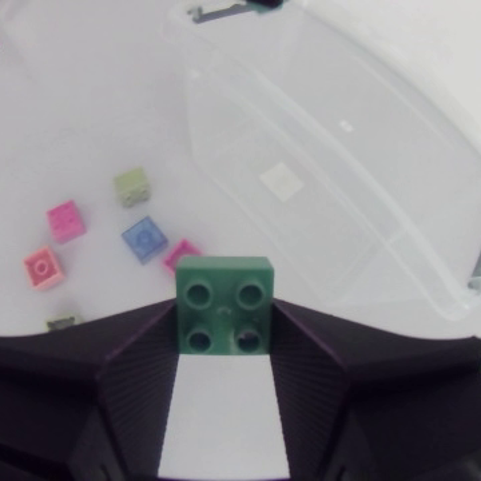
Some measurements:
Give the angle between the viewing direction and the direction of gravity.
Approximately 23°
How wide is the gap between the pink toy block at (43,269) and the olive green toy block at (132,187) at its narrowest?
Approximately 3in
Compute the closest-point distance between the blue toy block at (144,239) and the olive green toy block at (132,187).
Approximately 1in
